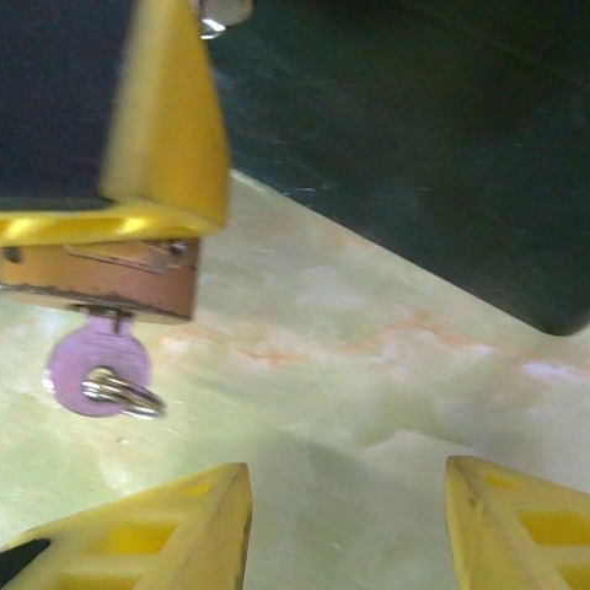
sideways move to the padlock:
left by 4 centimetres
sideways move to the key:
left by 4 centimetres
